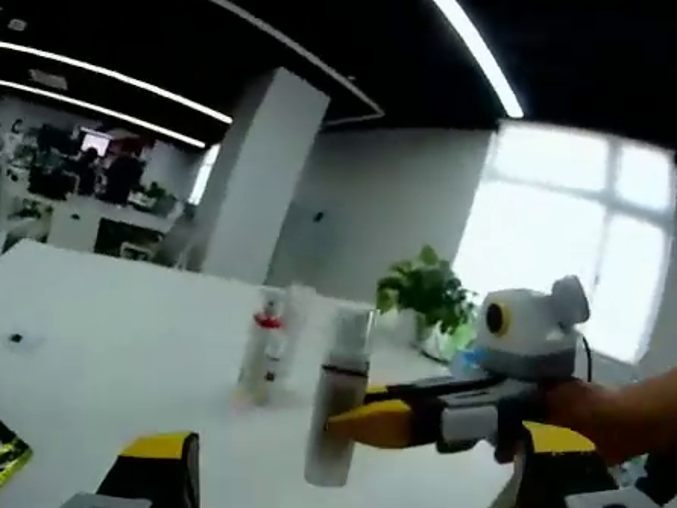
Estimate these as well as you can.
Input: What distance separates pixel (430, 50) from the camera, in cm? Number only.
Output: 228.4
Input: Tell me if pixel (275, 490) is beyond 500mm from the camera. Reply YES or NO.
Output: NO
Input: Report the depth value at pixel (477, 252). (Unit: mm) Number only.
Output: 2447
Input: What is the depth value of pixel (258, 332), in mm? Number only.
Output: 451
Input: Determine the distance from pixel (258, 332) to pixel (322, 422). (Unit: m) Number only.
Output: 0.303
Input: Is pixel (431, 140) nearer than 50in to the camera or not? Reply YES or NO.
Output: NO
